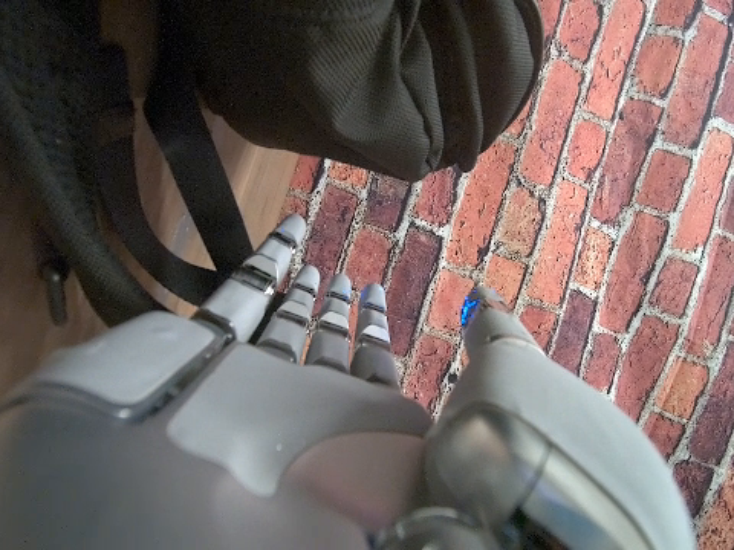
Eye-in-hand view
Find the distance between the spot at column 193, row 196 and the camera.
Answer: 7.1 in
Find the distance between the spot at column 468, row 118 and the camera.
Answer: 7.1 in
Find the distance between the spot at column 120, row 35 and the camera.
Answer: 5.6 in
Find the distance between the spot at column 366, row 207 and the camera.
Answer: 20.3 in
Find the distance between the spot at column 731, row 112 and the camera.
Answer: 21.9 in
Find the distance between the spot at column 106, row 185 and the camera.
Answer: 5.9 in
